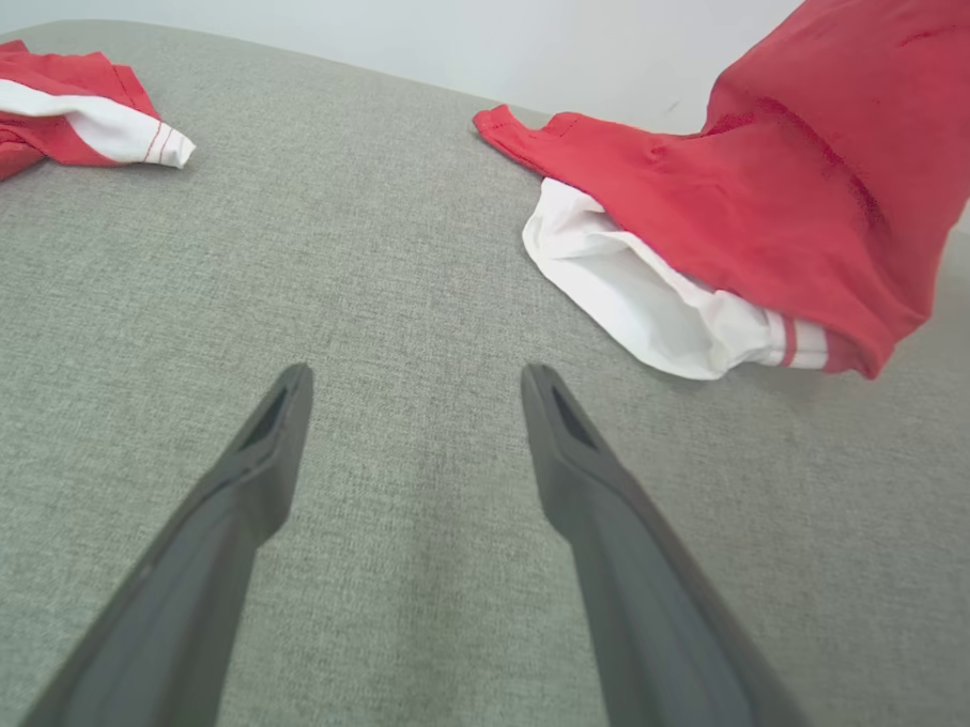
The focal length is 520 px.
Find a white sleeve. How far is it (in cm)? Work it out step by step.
Location: (635, 299)
Endpoints: (525, 223), (749, 362)
Size in pixels = sqrt((749 - 525)**2 + (362 - 223)**2) = 264 px
Physical size ~ 11.3 cm
Depth = focal length * physical size / size in pixels = 520 * 11.3 / 264 = 22.3 cm
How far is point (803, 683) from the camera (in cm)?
15.0
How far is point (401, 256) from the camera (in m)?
0.227
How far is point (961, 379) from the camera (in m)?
0.255
